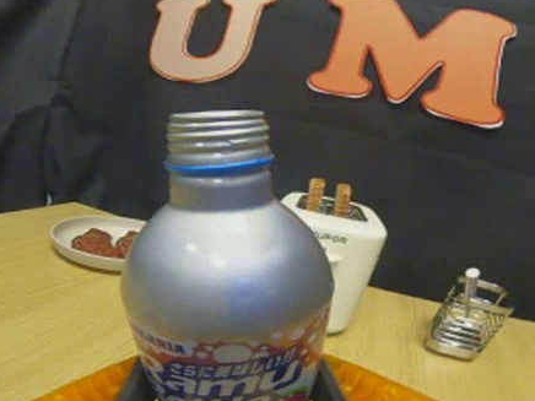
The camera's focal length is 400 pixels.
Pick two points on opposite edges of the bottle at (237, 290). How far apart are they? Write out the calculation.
Actual span ≈ 5.9 cm
Edges: (125, 269), (330, 308)
Apparent span = √((330 - 125)² + (308 - 269)²) = 209 px
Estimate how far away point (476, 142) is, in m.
0.61
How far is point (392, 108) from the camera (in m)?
0.68
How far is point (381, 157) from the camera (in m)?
0.71
